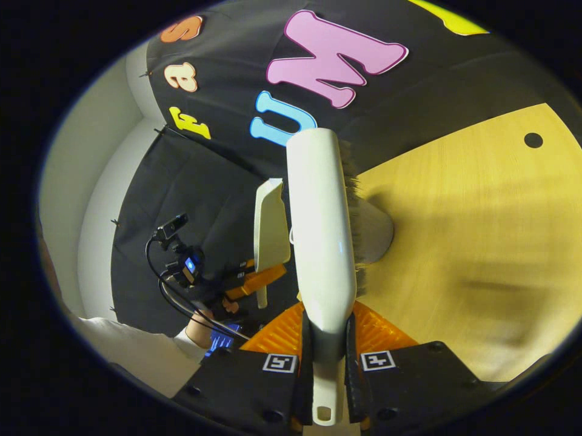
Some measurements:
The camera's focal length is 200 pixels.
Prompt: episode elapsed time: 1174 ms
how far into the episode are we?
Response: We're 1174 ms into the episode.

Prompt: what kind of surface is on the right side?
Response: a light wood tabletop

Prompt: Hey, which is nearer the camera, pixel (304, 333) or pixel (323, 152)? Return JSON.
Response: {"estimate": "pixel (304, 333)"}

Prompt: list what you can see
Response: white brush, white dustpan-like item, two grippers, big colorful letters, black fabric, table, person's arm

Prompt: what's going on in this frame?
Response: A gripper with orange fingers holds a white-handled brush beside a wooden table, while a person's hand works a second gripper holding a white scoop-like item.

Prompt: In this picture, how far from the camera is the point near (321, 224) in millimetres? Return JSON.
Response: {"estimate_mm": 107}

